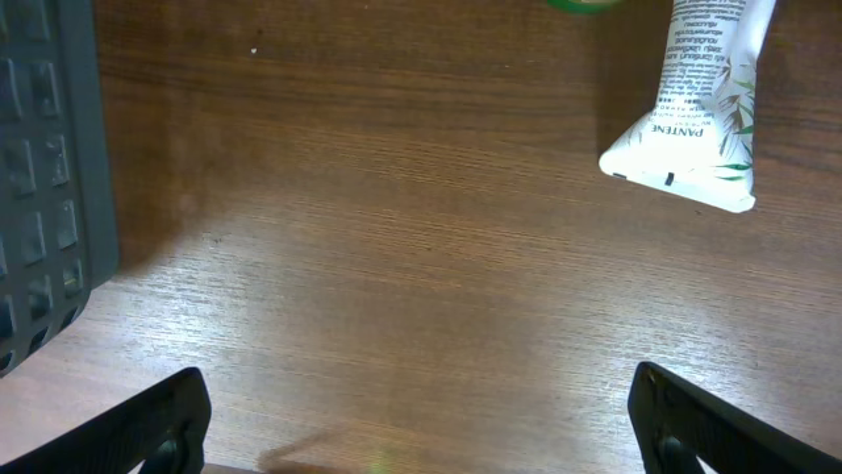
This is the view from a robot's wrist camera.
Relative to the camera, the tube at pixel <682, 152> sits at a depth of 0.205 m.
To face the tube at pixel <682, 152> head-on, the hand should translate 0.126 m right and 0.019 m up.
